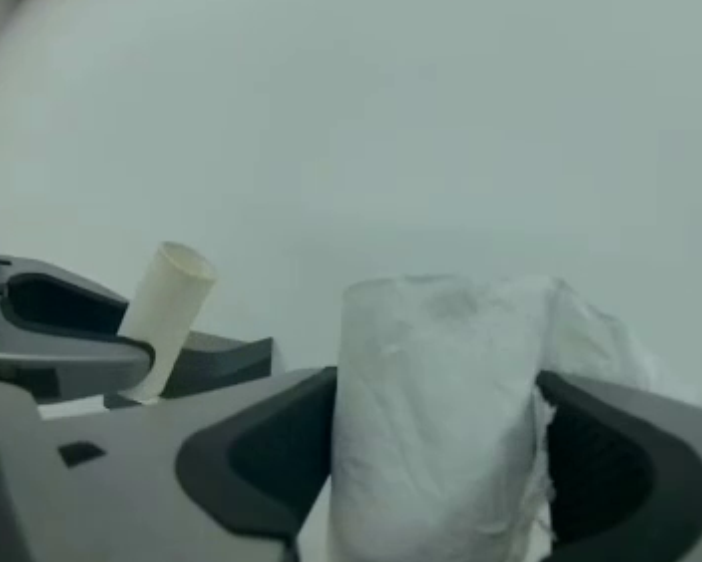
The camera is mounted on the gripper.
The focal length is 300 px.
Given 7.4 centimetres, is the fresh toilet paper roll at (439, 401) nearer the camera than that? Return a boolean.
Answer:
False
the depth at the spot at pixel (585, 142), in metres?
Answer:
The spot at pixel (585, 142) sits about 0.233 metres away.
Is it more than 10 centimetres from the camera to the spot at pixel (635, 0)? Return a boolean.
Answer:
True
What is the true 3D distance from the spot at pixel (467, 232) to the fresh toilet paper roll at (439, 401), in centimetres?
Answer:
20.4 centimetres or so.
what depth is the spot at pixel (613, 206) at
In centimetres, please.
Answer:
22.7 centimetres or so.
